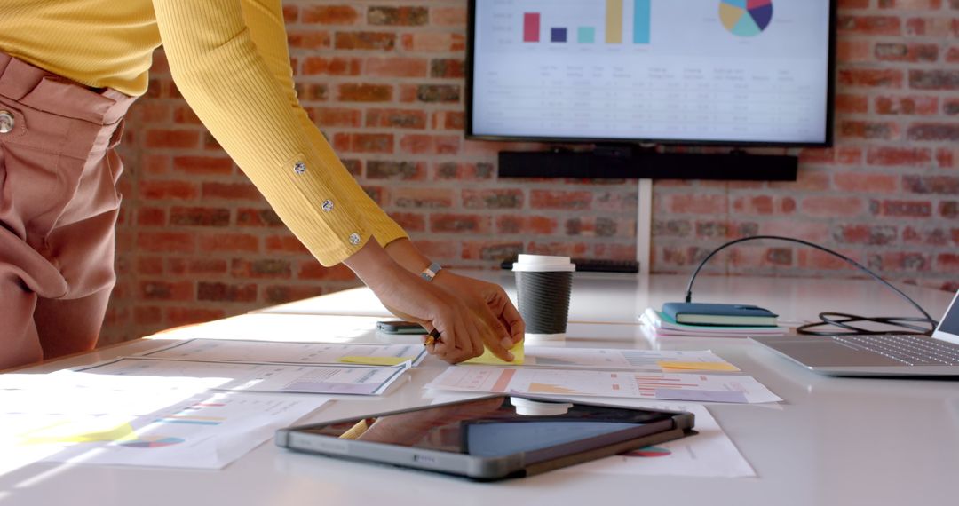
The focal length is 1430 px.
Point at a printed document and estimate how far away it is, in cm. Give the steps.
Location: (606, 383)
Edges: (432, 381), (778, 398)
Apparent size = √((778 - 432)² + (398 - 381)²) = 346 px
Real size ≈ 30.9 cm
Depth = focal length · real size / apparent size = 1430 · 30.9 / 346 = 127.7 cm
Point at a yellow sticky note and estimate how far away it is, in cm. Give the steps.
Location: (81, 432)
Edges: (23, 436), (132, 430)
Apparent size = √((132 - 23)² + (436 - 430)²) = 109 px
Real size ≈ 8.1 cm
Depth = focal length · real size / apparent size = 1430 · 8.1 / 109 = 106.3 cm
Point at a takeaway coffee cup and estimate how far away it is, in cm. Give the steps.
Location: (543, 294)
Edges: (541, 255), (547, 338)
Apparent size = √((547 - 541)² + (338 - 255)²) = 83 px
Real size ≈ 9.4 cm
Depth = focal length · real size / apparent size = 1430 · 9.4 / 83 = 162.0 cm
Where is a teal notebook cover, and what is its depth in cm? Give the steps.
Location: (718, 313)
Edges: (662, 310), (778, 315)
Apparent size = √((778 - 662)² + (315 - 310)²) = 116 px
Real size ≈ 13.8 cm
Depth = focal length · real size / apparent size = 1430 · 13.8 / 116 = 170.1 cm
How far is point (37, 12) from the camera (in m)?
1.441
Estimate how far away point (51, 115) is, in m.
1.457
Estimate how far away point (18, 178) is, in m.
1.443
